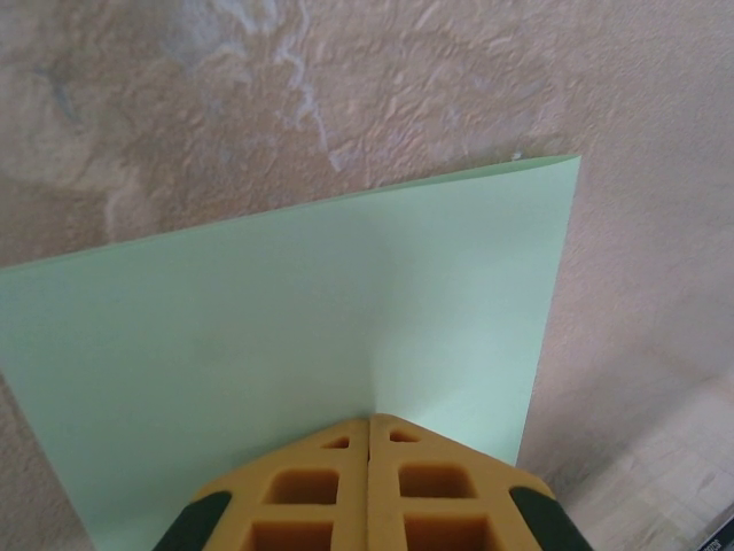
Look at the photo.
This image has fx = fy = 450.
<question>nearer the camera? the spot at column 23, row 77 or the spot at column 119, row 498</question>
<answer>the spot at column 23, row 77</answer>
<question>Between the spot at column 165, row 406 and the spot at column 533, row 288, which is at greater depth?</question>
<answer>the spot at column 533, row 288</answer>
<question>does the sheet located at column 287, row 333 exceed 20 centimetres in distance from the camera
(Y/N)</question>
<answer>N</answer>
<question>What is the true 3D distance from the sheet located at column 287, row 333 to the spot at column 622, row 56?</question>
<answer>8.4 centimetres</answer>
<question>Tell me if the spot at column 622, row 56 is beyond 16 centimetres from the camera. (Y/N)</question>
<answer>N</answer>
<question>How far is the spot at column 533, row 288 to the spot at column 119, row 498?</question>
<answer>9.0 centimetres</answer>
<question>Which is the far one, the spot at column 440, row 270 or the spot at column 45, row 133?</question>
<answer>the spot at column 440, row 270</answer>
